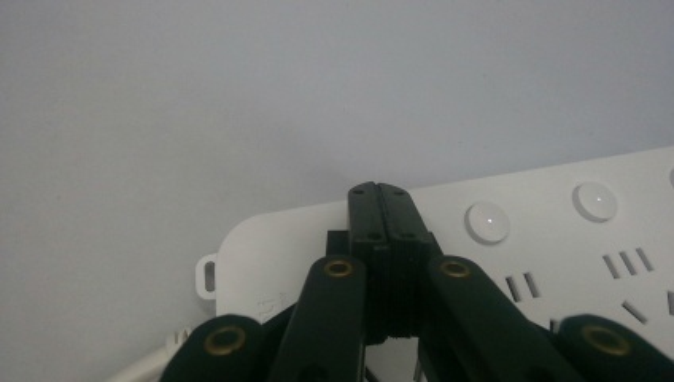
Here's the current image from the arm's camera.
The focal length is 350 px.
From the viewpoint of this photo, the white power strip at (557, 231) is 120 millimeters away.
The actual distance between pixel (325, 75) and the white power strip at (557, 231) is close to 130 millimeters.
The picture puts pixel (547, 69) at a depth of 202 millimeters.
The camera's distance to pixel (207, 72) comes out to 179 millimeters.
